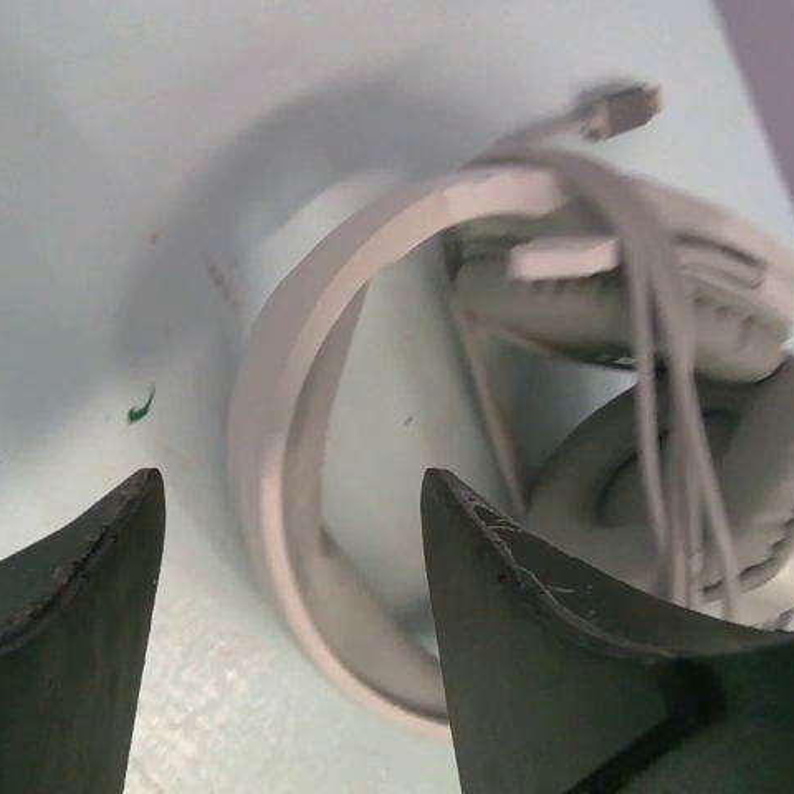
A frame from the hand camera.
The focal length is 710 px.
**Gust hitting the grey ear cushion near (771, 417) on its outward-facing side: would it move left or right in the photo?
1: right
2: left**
2: left

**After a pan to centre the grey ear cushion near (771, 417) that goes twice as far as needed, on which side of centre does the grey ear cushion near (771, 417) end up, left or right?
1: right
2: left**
2: left

